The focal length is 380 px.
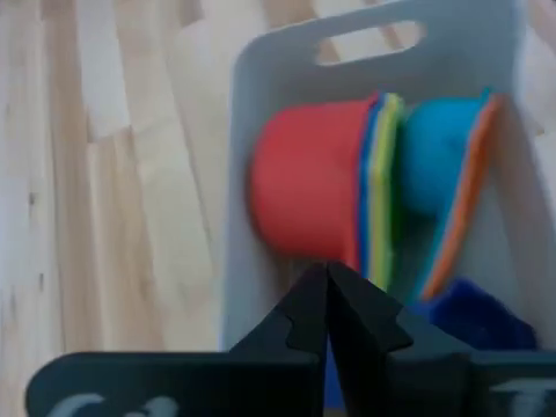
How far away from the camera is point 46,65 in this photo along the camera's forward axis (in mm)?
379

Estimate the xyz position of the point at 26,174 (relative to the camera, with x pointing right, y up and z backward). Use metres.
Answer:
(-0.220, 0.030, -0.331)

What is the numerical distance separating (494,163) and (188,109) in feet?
0.731

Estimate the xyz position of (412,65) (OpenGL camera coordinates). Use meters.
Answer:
(0.076, 0.081, -0.209)

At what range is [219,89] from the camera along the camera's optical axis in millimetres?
301

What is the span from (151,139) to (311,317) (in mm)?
268

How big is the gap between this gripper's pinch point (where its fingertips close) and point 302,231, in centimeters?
6.3

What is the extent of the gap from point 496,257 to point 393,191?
78 mm

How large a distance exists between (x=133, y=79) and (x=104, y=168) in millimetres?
88

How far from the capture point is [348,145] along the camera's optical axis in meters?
0.161

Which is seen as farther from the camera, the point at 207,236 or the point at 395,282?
the point at 207,236

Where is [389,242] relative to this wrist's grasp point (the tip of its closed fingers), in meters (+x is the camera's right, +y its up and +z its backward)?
(0.038, 0.005, -0.059)

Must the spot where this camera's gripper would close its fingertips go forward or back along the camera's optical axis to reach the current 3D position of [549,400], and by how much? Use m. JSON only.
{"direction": "back", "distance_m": 0.074}

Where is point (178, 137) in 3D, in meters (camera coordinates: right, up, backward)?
(-0.077, 0.056, -0.296)

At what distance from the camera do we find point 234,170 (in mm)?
176

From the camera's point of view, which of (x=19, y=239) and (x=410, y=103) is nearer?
(x=410, y=103)

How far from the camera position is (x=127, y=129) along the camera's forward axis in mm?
314

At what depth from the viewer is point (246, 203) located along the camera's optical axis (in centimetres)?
18.0

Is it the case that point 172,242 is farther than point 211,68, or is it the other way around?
point 211,68

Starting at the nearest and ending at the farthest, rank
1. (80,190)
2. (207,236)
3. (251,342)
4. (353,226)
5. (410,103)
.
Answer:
(251,342) → (353,226) → (410,103) → (207,236) → (80,190)

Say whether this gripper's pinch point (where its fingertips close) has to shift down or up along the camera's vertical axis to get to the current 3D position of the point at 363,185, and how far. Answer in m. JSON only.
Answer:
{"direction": "up", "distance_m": 0.029}

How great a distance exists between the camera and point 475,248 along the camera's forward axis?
8.05 inches

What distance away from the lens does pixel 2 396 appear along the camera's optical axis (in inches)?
10.17

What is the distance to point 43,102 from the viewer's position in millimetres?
360

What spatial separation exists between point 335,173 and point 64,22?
388 mm

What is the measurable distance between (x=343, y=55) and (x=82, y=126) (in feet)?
0.754

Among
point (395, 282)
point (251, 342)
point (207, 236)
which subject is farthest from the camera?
point (207, 236)
